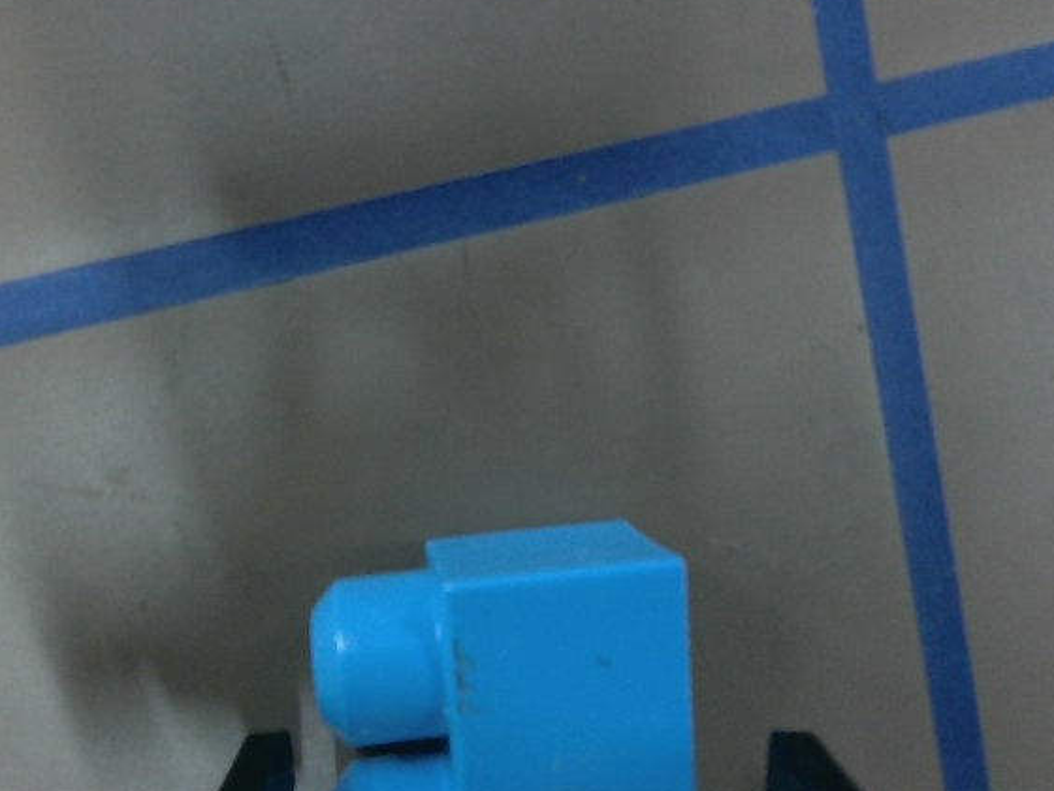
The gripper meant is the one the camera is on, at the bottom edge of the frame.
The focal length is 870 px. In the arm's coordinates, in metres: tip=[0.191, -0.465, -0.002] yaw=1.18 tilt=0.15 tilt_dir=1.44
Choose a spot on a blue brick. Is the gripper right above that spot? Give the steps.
Blue brick: at (524, 720)
Spot straight below the gripper: (537, 755)
Offset right in the image ≈ -0.008 m
Offset up in the image ≈ 0.017 m
Image right, in the arm's axes = (cos(yaw), sin(yaw)) = (cos(1.18), sin(1.18)) = (0.381, 0.925)
Image up, in the arm's axes = (-sin(yaw), cos(yaw)) = (-0.925, 0.381)
Move = offset right × image right + offset up × image up = -0.008 × (0.381, 0.925) + 0.017 × (-0.925, 0.381) = (-0.019, -0.001) m
New position = tip + move = (0.191, -0.465) + (-0.019, -0.001) = (0.172, -0.466) m
Length of the move = √((-0.019)² + (-0.001)²) = 0.019 m
Lined up (within 0.02 m)? 0.019 < 0.02, so yes
